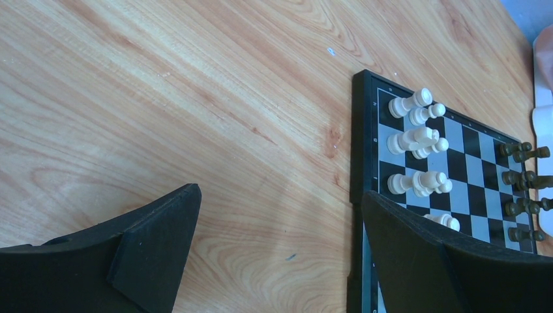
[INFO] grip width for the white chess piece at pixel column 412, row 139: 0.016 m
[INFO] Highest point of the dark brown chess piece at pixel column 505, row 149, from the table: 0.040 m
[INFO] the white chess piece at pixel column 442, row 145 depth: 0.224 m
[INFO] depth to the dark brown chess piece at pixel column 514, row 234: 0.302 m
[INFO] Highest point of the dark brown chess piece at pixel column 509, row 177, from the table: 0.035 m
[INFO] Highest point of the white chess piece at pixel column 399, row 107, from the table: 0.047 m
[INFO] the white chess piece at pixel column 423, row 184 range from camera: 0.205 m
